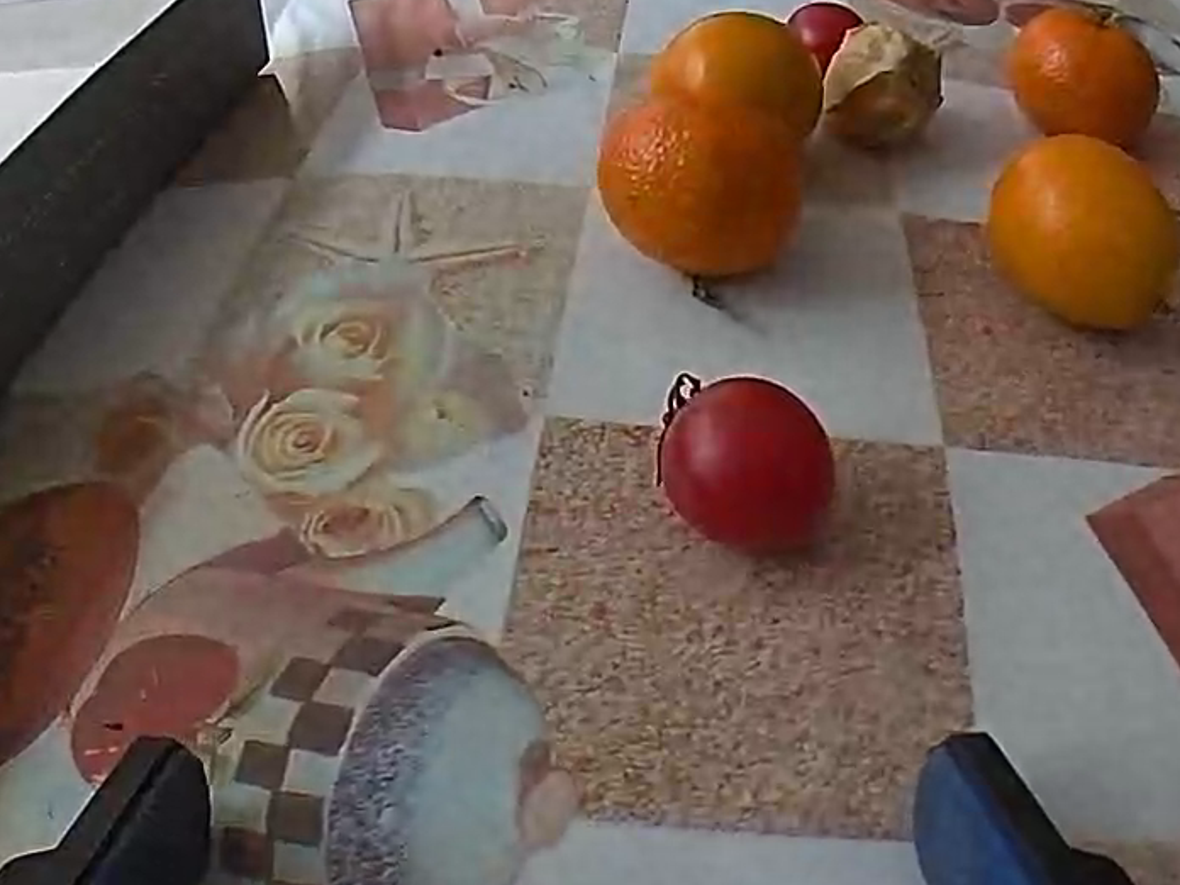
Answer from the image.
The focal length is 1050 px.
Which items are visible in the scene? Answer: Several orange fruits, round red objects, a beige papery-looking object and a dark-edged item at the left are visible on a patterned surface, along with two gripper fingertips.
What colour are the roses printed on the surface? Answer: The printed roses are a pale cream colour.
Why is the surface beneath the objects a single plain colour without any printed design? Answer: The surface is not plain, as it bears a printed design that includes pale roses and checked squares.
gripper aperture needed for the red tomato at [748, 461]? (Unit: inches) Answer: Approx. 0.9 in.
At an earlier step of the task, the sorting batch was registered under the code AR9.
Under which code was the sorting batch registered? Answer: The code AR9.
